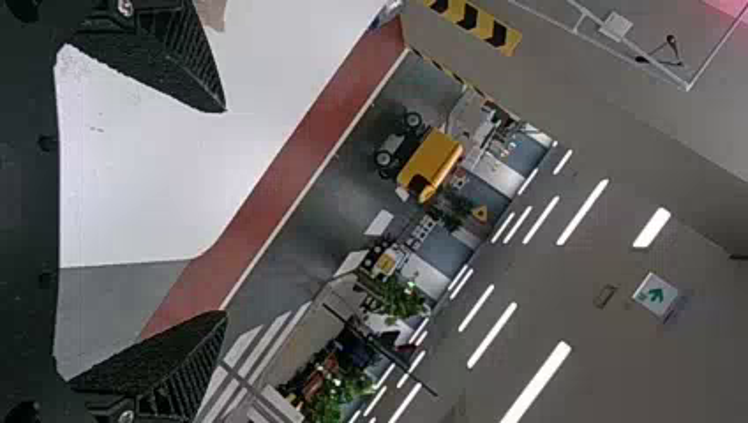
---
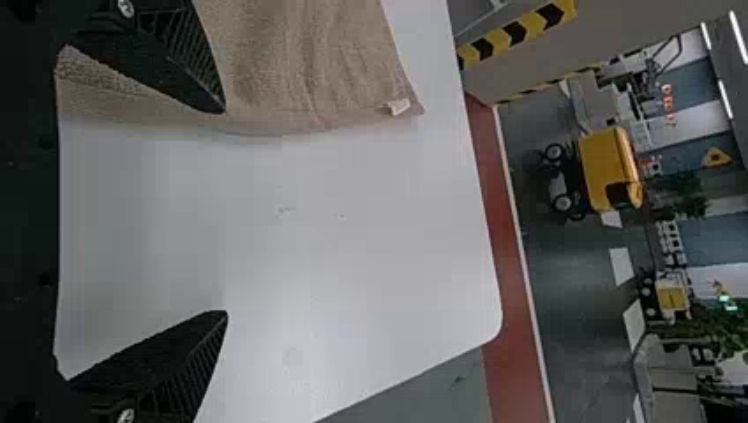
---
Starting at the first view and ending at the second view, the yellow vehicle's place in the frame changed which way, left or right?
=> right
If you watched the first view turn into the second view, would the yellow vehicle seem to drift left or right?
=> right
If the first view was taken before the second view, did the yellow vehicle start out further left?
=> yes
